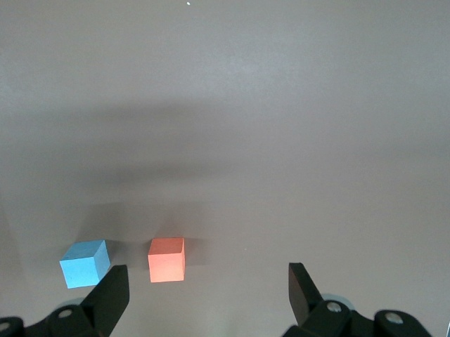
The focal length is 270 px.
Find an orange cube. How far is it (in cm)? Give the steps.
Pixel: (166, 260)
Endpoints: (165, 238), (167, 282)
Size in pixels = sqrt((167 - 165)^2 + (282 - 238)^2) = 44 px
True size: about 8.0 cm
Depth = focal length * true size / size in pixels = 270 * 8.0 / 44 = 49.1 cm
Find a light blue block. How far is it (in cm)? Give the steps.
Pixel: (84, 264)
Endpoints: (81, 241), (89, 285)
Size in pixels = sqrt((89 - 81)^2 + (285 - 241)^2) = 45 px
True size: about 8.5 cm
Depth = focal length * true size / size in pixels = 270 * 8.5 / 45 = 51.0 cm
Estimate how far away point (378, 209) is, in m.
0.576
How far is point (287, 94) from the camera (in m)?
0.490
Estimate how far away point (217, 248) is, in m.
0.566
